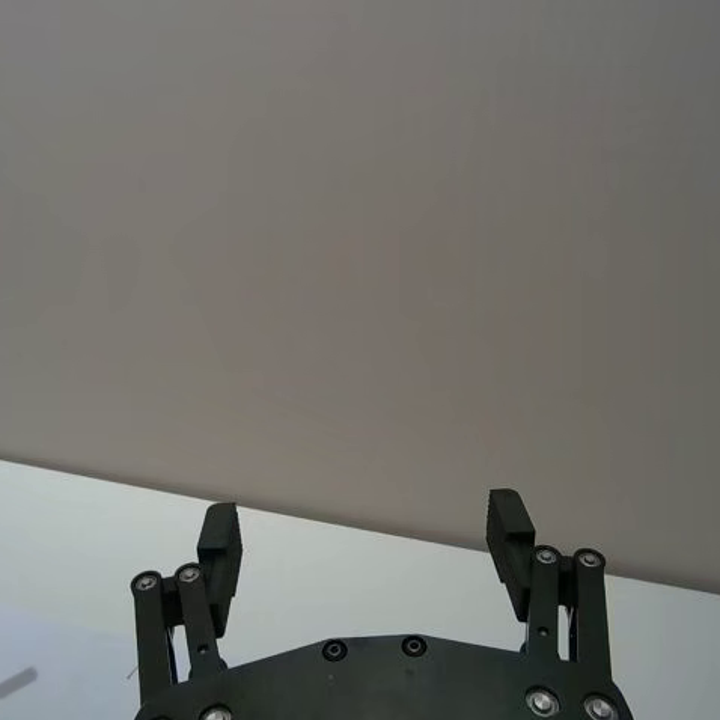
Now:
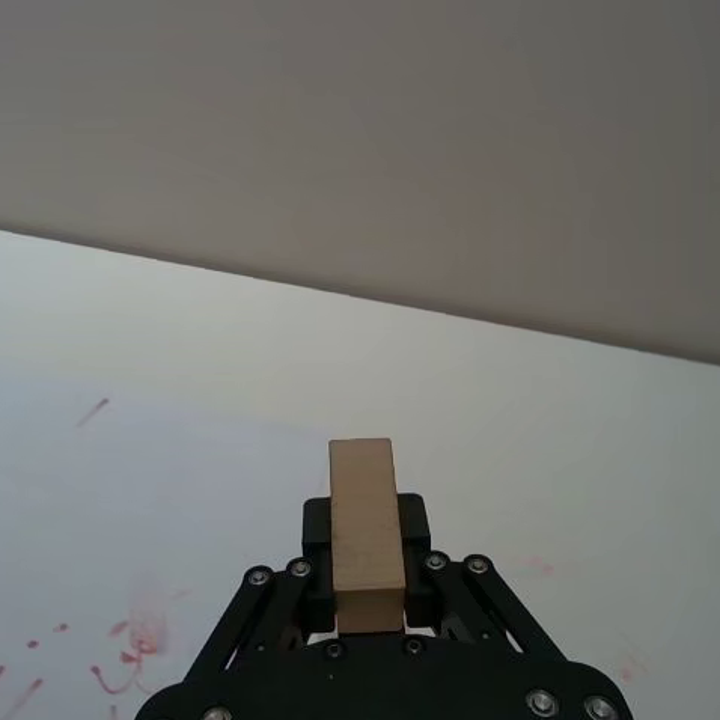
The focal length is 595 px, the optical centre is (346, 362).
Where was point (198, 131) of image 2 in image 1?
[238, 401]
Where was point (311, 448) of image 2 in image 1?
hidden
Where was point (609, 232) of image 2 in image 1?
[591, 478]
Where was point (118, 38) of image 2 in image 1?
[178, 336]
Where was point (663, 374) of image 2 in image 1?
[662, 606]
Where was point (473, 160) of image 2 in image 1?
[467, 423]
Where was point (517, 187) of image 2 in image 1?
[507, 443]
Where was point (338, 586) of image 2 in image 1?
out of view
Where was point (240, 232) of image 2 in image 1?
[273, 477]
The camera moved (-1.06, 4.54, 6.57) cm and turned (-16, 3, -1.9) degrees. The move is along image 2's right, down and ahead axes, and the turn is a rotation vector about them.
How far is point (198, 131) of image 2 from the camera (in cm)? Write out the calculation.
Same point in image 1: (238, 401)
Lens distortion: small
Corrected for the turn = (238, 401) rotated by (16, -3, 1.9) degrees = (204, 228)
Disparity in y = 228 - 131 = 97 px
Pixels from centre = 228 - 362 = -134 px
Depth = (focal length * move down - pixels from centre * move ahead) / disparity = (595 * 4.54 - (-134) * 6.57) / 97 = (2701.3 - (-880.38)) / 97 = 3581.68 / 97 = 36.9 cm
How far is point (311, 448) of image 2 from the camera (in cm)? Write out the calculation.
Same point in image 1: hidden, so can't triangulate
Depth ~ 30.7 cm
